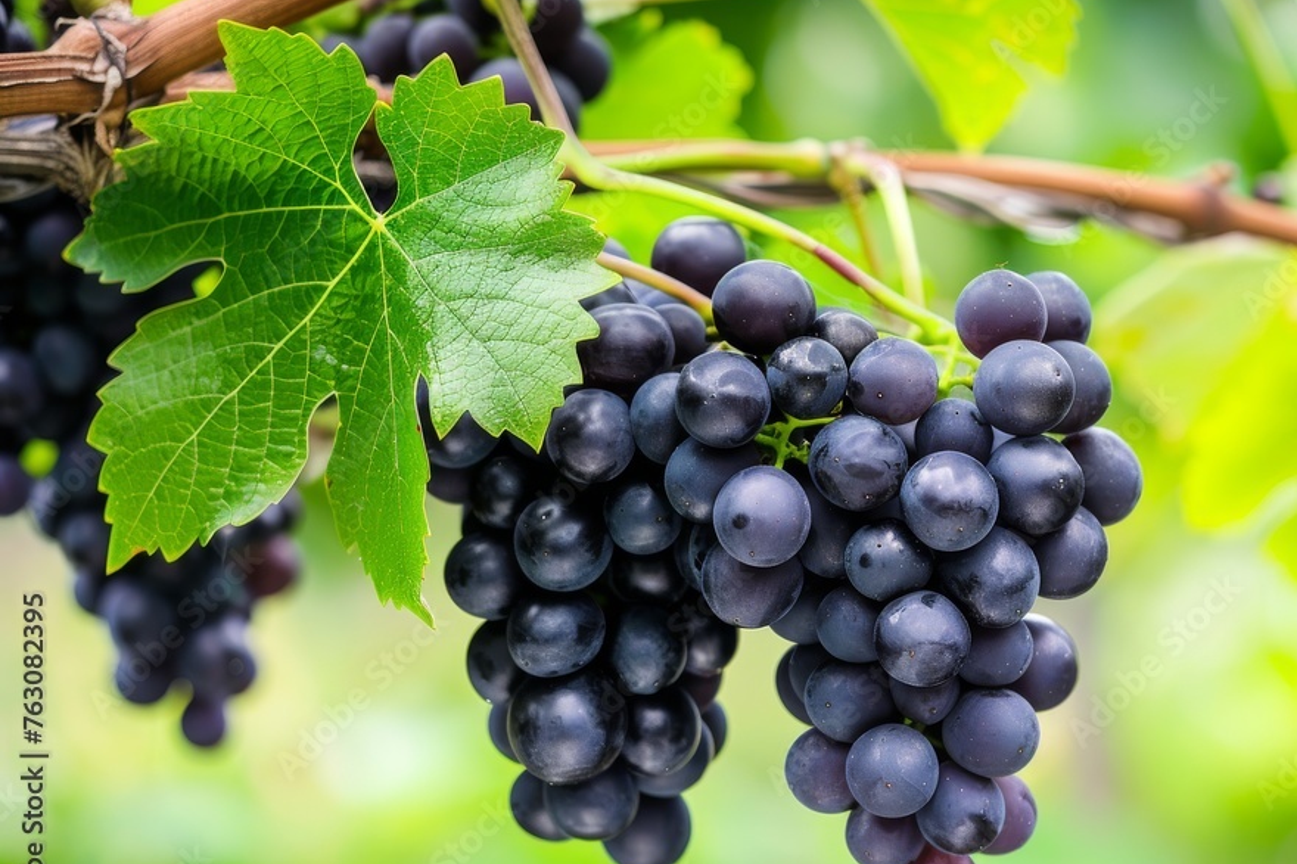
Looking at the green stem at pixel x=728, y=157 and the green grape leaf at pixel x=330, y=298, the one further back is the green stem.
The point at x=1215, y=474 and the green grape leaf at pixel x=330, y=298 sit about 0.30 metres from each other.
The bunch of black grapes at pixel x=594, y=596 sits 0.27 metres from the camera.
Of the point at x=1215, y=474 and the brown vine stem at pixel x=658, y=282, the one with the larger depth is the point at x=1215, y=474.
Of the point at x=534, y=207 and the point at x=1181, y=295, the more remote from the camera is the point at x=1181, y=295.
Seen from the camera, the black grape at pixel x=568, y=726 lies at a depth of 0.26 metres.
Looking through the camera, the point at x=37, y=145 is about 0.27 metres away.
